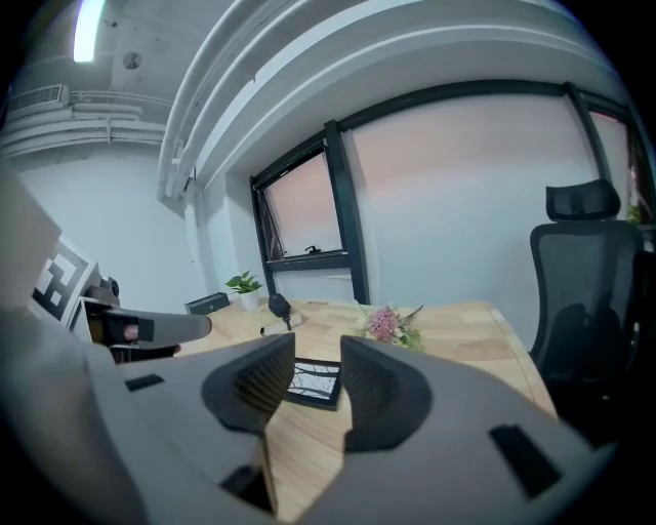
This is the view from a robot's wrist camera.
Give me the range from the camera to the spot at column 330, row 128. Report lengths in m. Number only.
0.81
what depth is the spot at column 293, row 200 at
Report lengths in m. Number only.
1.25
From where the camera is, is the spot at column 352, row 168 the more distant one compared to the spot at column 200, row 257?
no
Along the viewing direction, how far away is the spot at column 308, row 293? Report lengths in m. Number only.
1.28
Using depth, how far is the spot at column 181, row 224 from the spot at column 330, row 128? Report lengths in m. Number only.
1.98
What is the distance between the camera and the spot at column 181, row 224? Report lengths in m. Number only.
1.52
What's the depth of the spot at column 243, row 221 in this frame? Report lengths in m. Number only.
1.27
